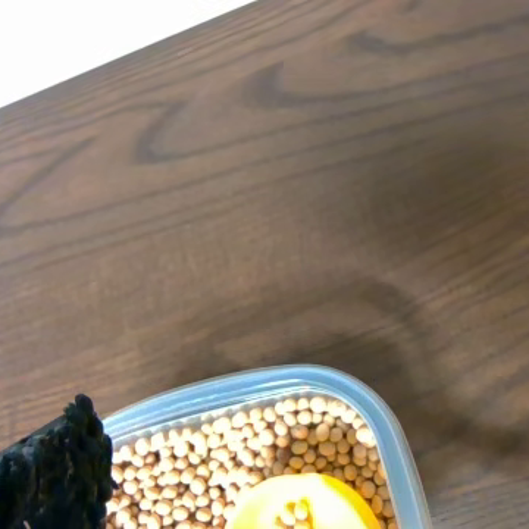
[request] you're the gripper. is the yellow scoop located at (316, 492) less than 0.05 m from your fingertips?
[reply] no
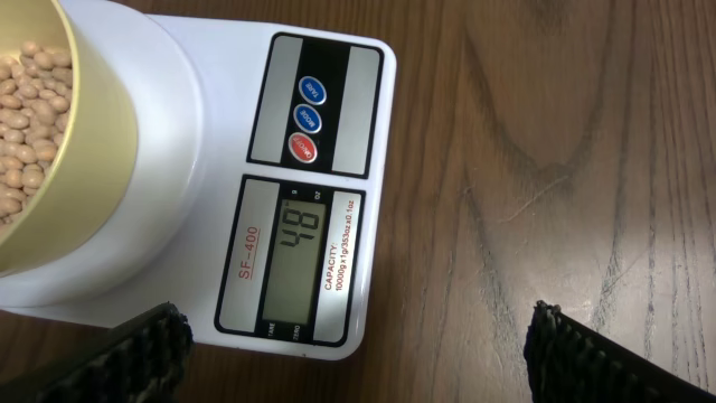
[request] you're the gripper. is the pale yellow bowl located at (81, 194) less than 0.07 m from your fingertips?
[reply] no
